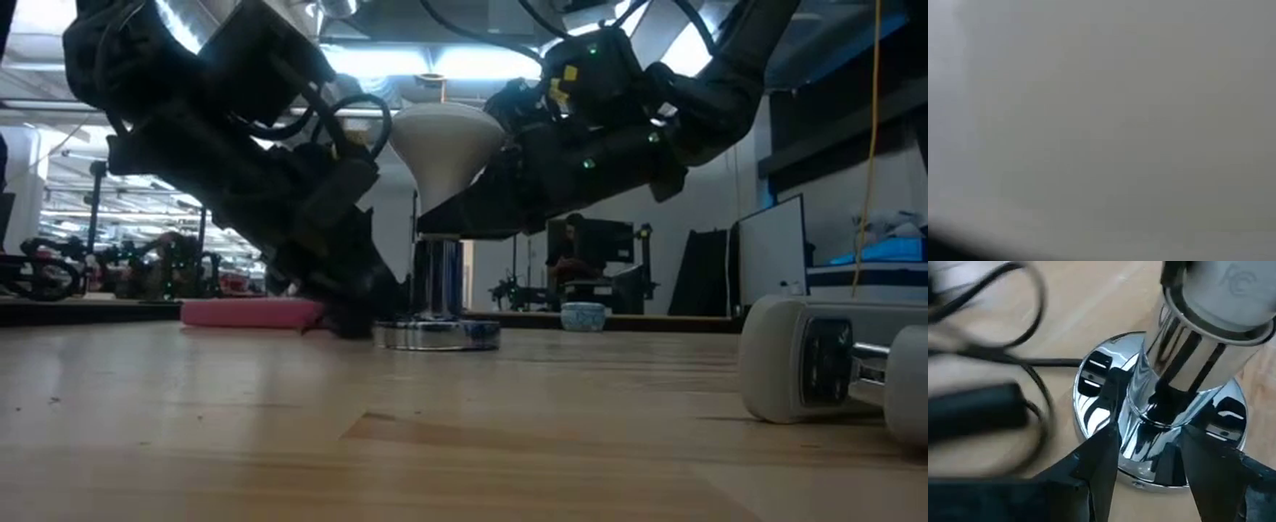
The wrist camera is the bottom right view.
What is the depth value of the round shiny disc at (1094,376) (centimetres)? In this image, the depth of the round shiny disc at (1094,376) is roughly 13.4 centimetres.
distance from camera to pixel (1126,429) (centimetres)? From the viewpoint of this photo, pixel (1126,429) is 11.7 centimetres away.
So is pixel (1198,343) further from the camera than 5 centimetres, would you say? yes
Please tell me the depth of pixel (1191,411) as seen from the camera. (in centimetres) The depth of pixel (1191,411) is 10.1 centimetres.
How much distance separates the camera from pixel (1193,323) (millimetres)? In camera coordinates, pixel (1193,323) has a depth of 67 millimetres.
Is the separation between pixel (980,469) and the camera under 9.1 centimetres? no
